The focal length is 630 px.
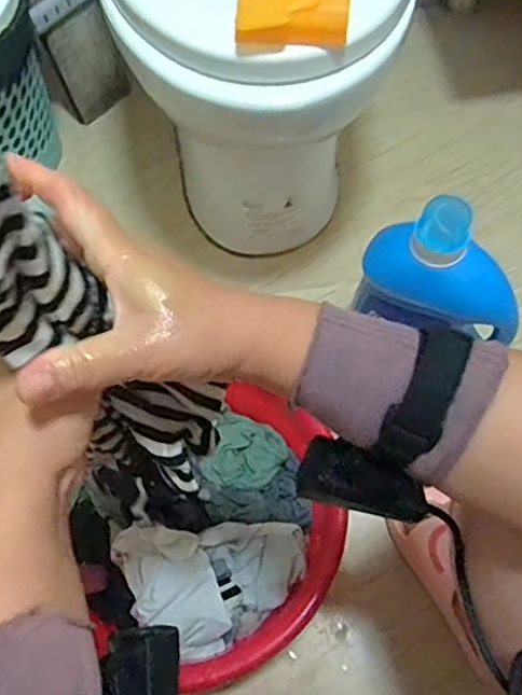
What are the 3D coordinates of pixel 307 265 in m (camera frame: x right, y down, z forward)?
(0.075, -0.131, 1.009)

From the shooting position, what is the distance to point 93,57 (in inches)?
39.97

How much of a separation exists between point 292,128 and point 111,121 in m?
0.504

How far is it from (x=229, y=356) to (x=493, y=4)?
1.143m

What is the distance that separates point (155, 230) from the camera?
101.5 centimetres

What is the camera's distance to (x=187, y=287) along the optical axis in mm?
309

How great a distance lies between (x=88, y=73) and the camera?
1.030m

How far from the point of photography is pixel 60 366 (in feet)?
0.910

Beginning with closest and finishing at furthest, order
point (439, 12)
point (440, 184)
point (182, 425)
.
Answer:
point (182, 425) < point (440, 184) < point (439, 12)

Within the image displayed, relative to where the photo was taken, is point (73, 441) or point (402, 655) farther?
point (402, 655)

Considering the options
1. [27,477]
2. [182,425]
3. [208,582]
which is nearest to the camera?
[27,477]

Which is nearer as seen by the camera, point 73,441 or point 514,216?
point 73,441

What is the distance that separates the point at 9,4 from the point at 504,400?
81.6 centimetres

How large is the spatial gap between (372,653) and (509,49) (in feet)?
3.592

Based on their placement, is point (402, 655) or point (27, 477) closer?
point (27, 477)

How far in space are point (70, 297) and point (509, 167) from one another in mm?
971

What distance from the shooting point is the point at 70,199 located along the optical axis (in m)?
0.313

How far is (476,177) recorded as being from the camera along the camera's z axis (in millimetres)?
1075

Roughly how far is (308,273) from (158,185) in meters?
0.288

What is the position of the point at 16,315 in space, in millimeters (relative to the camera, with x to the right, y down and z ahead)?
(-107, -14, 276)

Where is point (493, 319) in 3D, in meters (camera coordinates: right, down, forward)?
(0.264, -0.032, 0.715)

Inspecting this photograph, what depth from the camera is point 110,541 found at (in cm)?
72.0

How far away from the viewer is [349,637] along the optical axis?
0.734 metres
